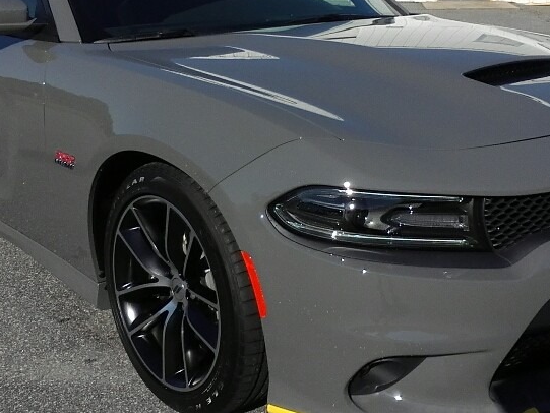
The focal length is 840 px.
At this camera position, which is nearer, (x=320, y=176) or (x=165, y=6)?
(x=320, y=176)

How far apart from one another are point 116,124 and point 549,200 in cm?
124

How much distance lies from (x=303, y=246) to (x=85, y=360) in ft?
3.87

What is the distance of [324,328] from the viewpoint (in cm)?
198

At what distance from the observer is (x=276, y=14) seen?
3171mm

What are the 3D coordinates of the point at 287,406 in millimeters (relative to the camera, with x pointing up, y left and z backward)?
(-493, -31, -2114)

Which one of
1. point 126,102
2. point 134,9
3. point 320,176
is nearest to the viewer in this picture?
point 320,176

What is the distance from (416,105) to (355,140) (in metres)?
0.29

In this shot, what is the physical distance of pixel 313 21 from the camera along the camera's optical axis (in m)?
3.15

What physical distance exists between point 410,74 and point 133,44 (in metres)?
0.95

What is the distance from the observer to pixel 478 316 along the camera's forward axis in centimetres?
191

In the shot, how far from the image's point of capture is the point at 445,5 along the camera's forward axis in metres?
16.1

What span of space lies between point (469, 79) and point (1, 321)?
1.89m

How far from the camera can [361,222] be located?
1955 mm

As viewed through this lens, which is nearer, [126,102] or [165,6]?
[126,102]

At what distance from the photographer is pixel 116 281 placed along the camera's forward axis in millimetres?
2668

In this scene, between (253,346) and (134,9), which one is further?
(134,9)

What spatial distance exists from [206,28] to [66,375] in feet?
4.16

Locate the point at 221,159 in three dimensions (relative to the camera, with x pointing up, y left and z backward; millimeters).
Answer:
(121, 137, -2134)

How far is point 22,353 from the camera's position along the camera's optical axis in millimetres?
2880

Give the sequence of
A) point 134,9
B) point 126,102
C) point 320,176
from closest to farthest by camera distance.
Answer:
point 320,176, point 126,102, point 134,9

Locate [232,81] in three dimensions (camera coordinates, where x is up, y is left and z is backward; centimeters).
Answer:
(35, 12, -233)

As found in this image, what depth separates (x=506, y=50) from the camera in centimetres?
274
